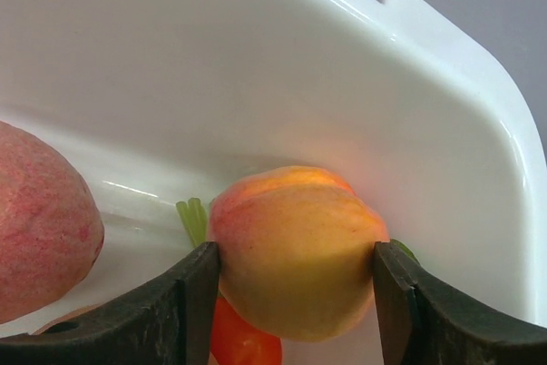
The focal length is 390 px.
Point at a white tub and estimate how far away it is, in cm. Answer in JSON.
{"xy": [192, 83], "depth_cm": 14.0}
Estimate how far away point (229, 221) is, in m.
0.141
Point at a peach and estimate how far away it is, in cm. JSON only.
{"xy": [15, 227], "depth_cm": 11.6}
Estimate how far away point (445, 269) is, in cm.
15.1
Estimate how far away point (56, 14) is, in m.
0.113
